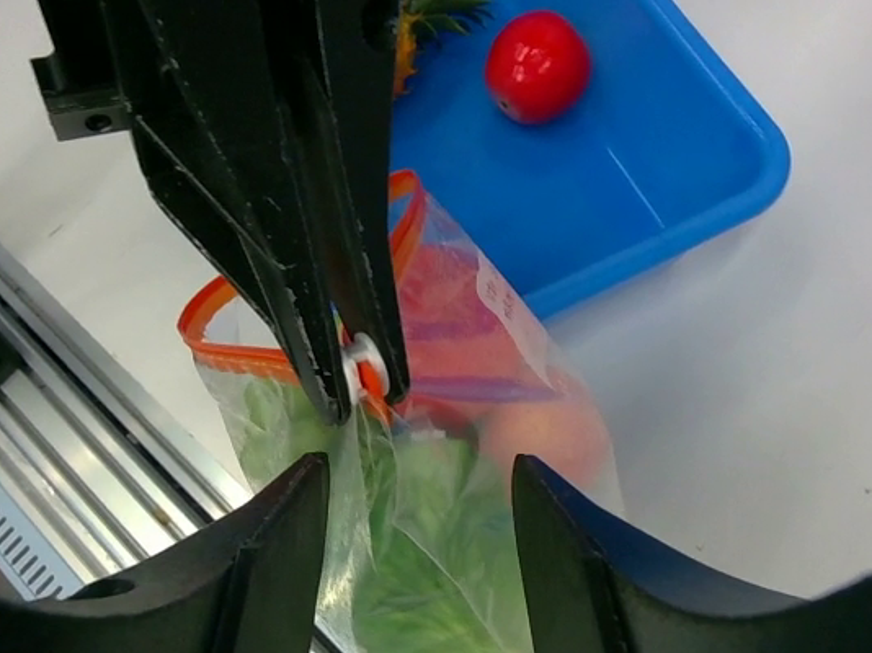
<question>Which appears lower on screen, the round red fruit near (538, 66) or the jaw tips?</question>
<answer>the jaw tips</answer>
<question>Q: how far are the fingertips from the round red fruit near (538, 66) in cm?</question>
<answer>42.7</answer>
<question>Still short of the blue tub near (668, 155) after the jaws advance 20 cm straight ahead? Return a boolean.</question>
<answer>true</answer>
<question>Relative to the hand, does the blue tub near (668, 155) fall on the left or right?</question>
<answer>right</answer>
